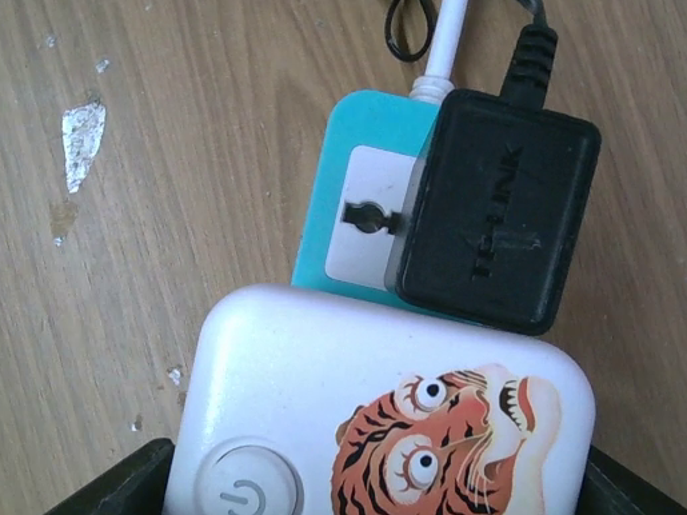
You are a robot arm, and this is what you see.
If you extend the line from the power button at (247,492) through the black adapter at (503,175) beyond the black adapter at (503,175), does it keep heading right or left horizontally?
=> right
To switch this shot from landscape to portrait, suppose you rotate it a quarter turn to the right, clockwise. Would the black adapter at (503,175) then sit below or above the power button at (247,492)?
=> below
